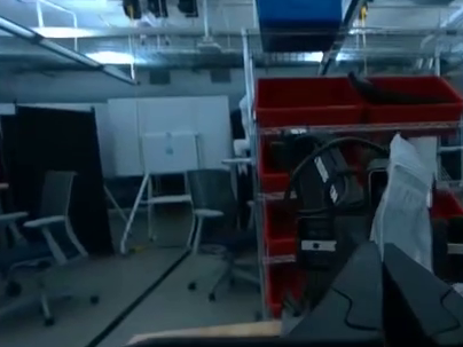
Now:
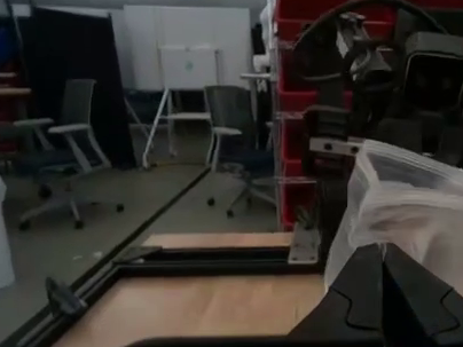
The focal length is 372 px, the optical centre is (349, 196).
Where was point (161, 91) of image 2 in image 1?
[141, 176]
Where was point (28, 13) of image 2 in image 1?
[13, 111]
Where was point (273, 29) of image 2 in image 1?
[252, 117]
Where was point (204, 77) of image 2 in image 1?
[185, 161]
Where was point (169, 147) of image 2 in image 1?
[148, 231]
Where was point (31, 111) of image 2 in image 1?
[7, 206]
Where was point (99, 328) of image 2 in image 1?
out of view
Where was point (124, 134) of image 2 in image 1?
[102, 223]
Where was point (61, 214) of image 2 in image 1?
[29, 312]
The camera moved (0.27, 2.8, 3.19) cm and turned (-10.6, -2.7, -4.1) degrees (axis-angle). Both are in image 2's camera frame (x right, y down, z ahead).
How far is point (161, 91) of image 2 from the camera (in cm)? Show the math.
Same point in image 1: (141, 176)
Lens distortion: small
With the camera's turn undone = (141, 176) rotated by (10.6, 2.7, 4.1) degrees = (162, 92)
Parallax in x = 162 - 161 = 1 px, too small to triangulate
Depth ≈ 459.8 cm
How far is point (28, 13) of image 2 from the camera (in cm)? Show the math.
Same point in image 1: (13, 111)
Lens distortion: too large to triangulate
Depth ≈ 341.2 cm
